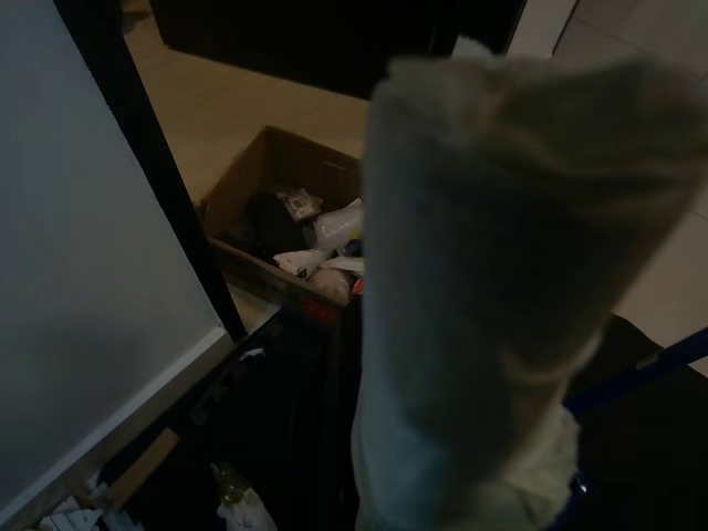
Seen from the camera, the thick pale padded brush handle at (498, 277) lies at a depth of 7.8 cm.
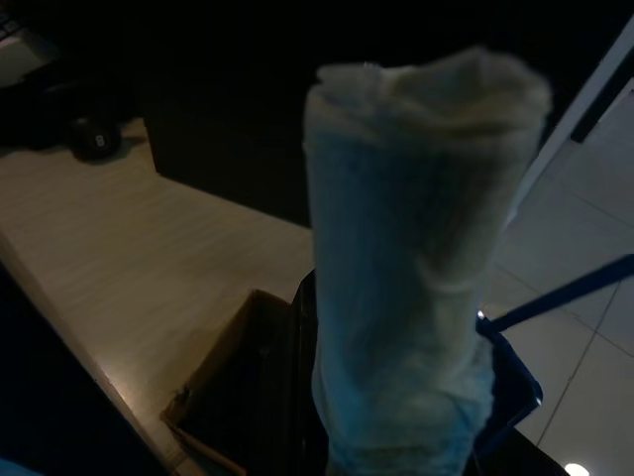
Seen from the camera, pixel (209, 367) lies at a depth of 73.7 cm.
